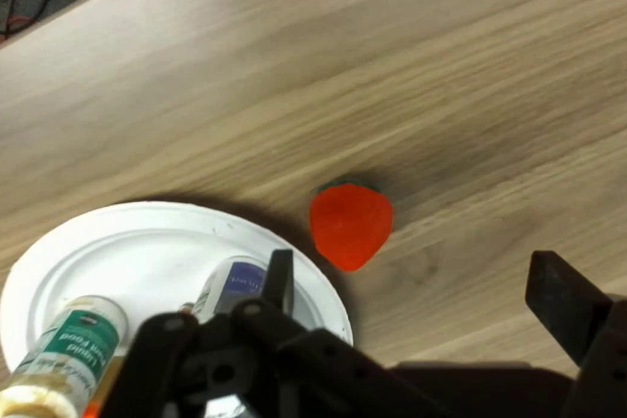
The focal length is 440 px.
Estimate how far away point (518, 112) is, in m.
0.246
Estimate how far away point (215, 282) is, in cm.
24.6
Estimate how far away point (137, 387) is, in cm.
8.6
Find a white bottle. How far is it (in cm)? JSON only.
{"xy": [54, 379], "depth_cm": 22.2}
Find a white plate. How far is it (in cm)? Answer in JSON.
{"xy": [137, 252], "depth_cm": 27.0}
